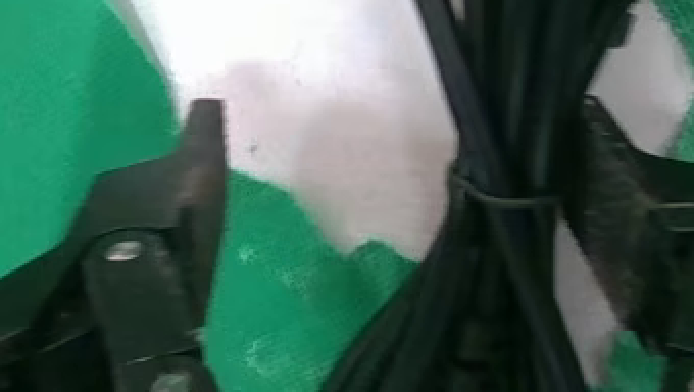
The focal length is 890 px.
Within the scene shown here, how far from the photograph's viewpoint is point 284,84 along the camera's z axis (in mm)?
186

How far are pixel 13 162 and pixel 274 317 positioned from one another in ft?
0.233

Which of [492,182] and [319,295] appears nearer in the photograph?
[492,182]

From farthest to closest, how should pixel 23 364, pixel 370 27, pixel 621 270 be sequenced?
pixel 370 27 → pixel 621 270 → pixel 23 364

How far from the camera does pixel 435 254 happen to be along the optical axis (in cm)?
16.6

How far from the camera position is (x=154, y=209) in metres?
0.131

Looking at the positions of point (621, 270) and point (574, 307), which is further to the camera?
point (574, 307)

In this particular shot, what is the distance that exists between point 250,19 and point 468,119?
0.055 m

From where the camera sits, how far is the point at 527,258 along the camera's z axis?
0.159 metres

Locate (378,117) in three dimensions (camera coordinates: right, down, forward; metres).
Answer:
(0.006, -0.016, 0.183)

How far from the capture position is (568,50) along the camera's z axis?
0.148 metres

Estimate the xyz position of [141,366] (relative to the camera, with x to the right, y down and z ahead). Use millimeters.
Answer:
(-23, 19, 100)

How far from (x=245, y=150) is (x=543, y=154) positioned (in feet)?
0.219

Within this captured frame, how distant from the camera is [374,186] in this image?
7.35 inches

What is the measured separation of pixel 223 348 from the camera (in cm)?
20.4

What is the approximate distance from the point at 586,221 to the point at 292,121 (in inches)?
2.57

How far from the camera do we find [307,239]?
193 mm

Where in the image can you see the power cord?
(515, 23)
